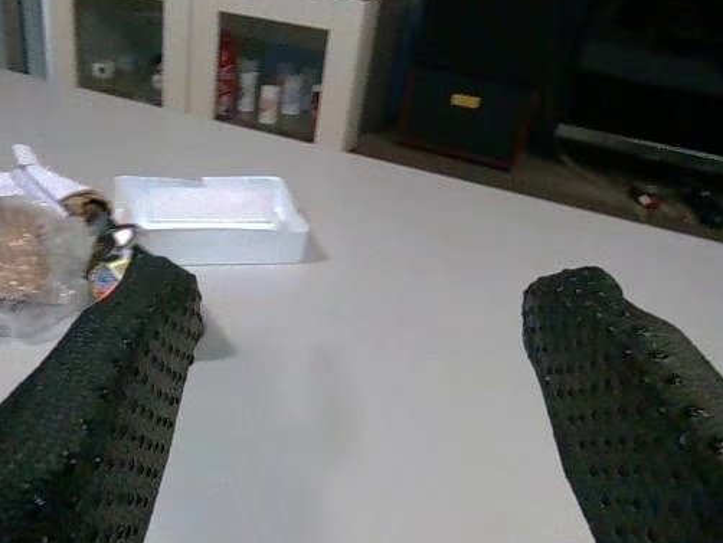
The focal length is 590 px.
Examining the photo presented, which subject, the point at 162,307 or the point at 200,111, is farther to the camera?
the point at 200,111

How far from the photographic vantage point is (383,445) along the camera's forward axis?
1.003 ft

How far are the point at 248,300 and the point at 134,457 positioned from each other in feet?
1.103

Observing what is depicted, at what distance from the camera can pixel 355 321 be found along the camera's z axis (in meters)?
0.402

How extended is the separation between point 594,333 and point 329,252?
410mm

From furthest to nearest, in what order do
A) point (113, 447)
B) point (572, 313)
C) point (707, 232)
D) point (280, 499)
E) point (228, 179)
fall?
1. point (707, 232)
2. point (228, 179)
3. point (280, 499)
4. point (572, 313)
5. point (113, 447)

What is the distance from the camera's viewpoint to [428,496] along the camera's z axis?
28.2 centimetres

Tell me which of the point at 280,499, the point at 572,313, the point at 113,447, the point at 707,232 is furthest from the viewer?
the point at 707,232

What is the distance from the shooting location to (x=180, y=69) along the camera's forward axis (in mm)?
1170

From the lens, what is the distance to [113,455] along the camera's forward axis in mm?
66

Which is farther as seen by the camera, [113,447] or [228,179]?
[228,179]

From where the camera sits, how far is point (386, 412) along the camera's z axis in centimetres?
32.8

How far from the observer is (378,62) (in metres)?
1.164

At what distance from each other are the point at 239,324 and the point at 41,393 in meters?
0.318

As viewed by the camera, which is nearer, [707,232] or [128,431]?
[128,431]

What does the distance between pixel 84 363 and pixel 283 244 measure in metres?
0.386

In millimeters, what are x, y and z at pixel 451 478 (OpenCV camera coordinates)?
(43, 102, 294)

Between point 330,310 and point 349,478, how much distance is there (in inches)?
5.78

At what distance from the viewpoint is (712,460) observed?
0.205 feet

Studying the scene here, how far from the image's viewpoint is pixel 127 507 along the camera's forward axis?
0.071 m

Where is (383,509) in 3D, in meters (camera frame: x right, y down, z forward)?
(0.009, 0.108, 0.271)

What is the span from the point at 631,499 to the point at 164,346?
6.5cm

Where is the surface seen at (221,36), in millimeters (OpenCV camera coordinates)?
(-284, -472, 1128)
